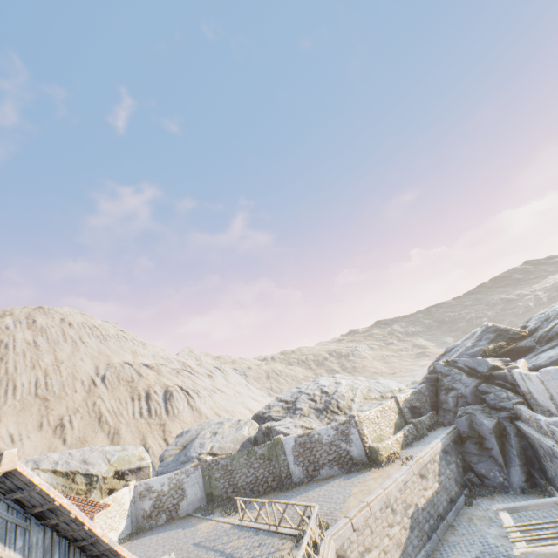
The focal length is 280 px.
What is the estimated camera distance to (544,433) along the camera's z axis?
14.7 m

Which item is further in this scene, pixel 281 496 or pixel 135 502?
pixel 135 502

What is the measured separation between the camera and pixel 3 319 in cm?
6781

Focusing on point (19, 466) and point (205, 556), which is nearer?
point (19, 466)

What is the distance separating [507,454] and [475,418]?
248cm

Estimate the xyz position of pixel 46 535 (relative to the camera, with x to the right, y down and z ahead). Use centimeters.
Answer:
(-472, 522, 567)

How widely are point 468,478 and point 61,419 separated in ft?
174

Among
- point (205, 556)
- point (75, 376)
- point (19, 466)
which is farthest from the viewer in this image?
point (75, 376)

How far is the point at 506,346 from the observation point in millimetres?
27281

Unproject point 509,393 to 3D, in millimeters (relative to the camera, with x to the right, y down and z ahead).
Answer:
(16609, 8257, 20094)

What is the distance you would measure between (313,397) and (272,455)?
10.6m

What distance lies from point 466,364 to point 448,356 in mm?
8232

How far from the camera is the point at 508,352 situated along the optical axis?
26.0m

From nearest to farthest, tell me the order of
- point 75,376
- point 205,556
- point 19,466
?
point 19,466 → point 205,556 → point 75,376

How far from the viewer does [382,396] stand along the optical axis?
30.4 meters

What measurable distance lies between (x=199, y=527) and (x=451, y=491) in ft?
52.0

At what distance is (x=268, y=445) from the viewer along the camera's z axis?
21.0 meters

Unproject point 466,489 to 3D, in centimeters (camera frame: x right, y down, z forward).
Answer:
(1230, 1378, 1827)

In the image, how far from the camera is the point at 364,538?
40.4 ft

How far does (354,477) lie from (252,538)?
7.23m

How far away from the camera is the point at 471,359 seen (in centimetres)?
2395

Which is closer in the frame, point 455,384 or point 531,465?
point 531,465

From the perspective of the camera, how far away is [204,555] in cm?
1339
